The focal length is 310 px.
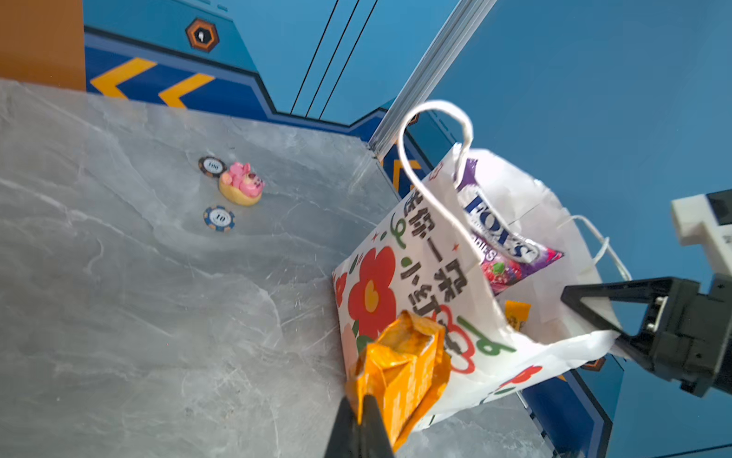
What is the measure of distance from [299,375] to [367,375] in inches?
12.00

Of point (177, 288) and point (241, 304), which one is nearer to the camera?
point (177, 288)

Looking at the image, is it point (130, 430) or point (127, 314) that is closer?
point (130, 430)

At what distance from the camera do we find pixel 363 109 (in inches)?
29.36

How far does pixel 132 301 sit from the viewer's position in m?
0.312

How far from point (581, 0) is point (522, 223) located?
1.333 feet

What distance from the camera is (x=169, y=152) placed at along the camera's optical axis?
444mm

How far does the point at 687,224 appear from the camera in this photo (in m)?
0.256

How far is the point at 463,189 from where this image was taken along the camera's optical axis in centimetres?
30.4

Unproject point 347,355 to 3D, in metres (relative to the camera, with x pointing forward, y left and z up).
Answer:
(0.364, 0.023, -0.139)

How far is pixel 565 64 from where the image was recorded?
1.801ft

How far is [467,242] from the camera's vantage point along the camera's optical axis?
22.1 centimetres

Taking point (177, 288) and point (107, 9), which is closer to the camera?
point (177, 288)

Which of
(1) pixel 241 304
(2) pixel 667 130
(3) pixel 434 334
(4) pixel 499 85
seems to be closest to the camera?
(3) pixel 434 334

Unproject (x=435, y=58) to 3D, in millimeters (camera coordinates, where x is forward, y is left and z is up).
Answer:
(698, -152, 351)

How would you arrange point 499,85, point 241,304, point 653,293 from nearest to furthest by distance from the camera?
point 653,293, point 241,304, point 499,85

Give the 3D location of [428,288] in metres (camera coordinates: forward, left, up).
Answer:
(0.251, -0.049, -0.045)

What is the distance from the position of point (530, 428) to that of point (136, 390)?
0.567 metres

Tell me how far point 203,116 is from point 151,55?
102mm

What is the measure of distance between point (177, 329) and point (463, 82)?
672mm

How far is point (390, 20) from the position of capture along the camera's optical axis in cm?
59.8

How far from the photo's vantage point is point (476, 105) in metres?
0.665

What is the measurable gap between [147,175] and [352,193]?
34.4cm
